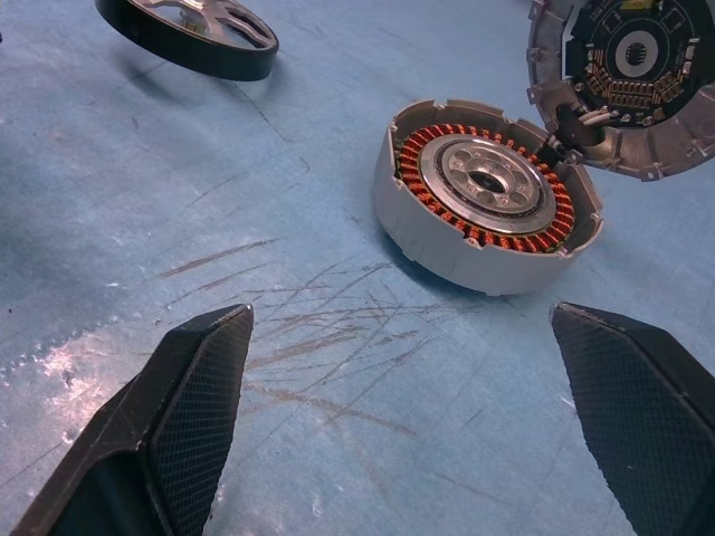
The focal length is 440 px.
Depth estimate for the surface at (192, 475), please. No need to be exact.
69 mm.
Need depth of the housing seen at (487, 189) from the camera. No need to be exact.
195 mm.
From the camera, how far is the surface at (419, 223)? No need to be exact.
170 mm.
